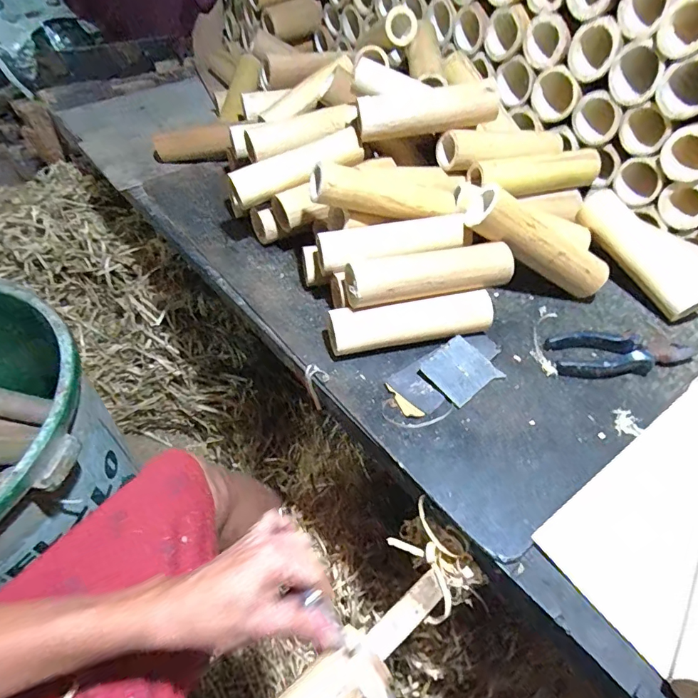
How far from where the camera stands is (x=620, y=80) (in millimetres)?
567

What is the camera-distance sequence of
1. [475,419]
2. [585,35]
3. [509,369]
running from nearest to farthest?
[475,419] → [509,369] → [585,35]

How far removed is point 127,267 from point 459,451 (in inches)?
31.53

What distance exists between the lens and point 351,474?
79.9 centimetres

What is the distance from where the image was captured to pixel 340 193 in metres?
0.502

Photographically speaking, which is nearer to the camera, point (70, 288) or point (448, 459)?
point (448, 459)

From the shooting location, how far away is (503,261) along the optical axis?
0.488m

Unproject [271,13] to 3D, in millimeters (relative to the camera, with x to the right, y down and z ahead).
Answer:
(-160, -692, 933)

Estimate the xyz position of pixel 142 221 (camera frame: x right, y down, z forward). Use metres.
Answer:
(-0.433, -0.266, 0.946)

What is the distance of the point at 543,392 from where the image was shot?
18.67 inches

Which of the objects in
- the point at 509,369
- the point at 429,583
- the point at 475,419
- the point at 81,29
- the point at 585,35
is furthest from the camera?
the point at 81,29

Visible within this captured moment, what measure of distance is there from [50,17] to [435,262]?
212.3cm

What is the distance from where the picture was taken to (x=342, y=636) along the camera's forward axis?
13.33 inches

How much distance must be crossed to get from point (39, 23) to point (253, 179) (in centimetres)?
195.4

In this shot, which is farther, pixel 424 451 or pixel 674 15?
pixel 674 15

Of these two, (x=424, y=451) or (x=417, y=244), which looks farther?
(x=417, y=244)

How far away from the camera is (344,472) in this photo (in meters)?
0.801

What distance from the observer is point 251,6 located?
3.116 ft

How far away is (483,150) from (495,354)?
0.936 ft

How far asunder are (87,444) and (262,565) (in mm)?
389

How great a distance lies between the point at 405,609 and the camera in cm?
36.6

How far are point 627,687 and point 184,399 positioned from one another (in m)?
0.872

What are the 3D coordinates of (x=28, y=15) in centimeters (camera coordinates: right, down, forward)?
(-131.3, -136.9, 185.3)
